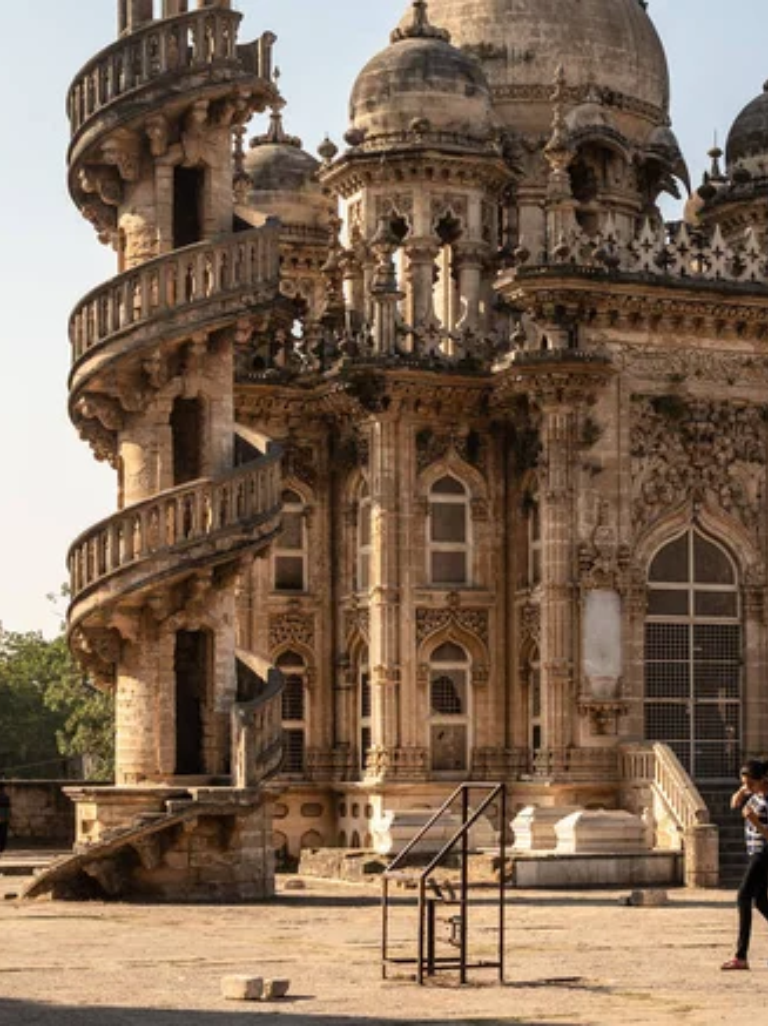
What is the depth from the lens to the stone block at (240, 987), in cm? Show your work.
Opposite edges: (221, 987), (264, 987)
Real span across the view: about 28.3 cm
Apparent span = 264 - 221 = 43 px
Focal length: about 2480 px
Depth = focal length * real span / apparent span = 2480 * 28.3 / 43 = 1632.2 cm
